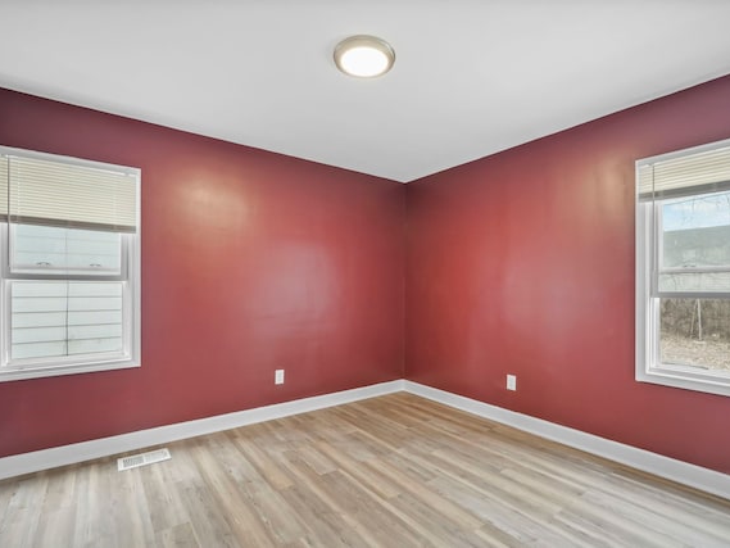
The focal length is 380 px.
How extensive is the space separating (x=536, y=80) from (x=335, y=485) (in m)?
2.81

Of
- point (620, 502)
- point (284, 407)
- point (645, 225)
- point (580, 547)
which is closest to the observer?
point (580, 547)

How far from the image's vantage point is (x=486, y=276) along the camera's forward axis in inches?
142

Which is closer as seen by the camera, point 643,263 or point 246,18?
point 246,18

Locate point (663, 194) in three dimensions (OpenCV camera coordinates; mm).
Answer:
(1973, -523, 2417)

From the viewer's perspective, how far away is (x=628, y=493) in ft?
7.17

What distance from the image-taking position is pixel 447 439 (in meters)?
3.02

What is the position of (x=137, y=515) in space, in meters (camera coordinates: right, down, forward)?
(-1.22, 1.31, 2.08)

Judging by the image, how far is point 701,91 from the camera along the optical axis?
89.4 inches

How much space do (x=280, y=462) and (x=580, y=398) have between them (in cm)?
228

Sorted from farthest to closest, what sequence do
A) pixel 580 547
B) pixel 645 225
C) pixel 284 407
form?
pixel 284 407 > pixel 645 225 > pixel 580 547

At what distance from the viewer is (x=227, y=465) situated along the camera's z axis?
2.63 meters

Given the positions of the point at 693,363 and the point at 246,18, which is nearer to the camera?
the point at 246,18

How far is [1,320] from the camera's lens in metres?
2.49

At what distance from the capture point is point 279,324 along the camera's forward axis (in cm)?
362

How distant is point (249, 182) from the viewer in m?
3.47

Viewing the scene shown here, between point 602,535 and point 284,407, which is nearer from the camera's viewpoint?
point 602,535

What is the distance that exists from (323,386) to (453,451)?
154 cm

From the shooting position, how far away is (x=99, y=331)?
2835 mm

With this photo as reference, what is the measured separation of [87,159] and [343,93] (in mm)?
1884

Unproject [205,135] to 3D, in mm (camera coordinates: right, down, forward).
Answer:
(-1340, -1171, 3235)

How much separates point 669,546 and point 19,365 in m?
3.85

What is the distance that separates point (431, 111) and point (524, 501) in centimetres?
261
